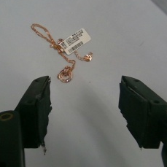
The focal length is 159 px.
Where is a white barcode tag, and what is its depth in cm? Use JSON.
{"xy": [76, 41], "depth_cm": 16.1}
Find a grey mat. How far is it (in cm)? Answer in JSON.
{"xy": [137, 36], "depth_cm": 16.2}
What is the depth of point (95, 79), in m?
0.15
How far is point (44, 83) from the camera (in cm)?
9.0
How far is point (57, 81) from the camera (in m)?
0.15
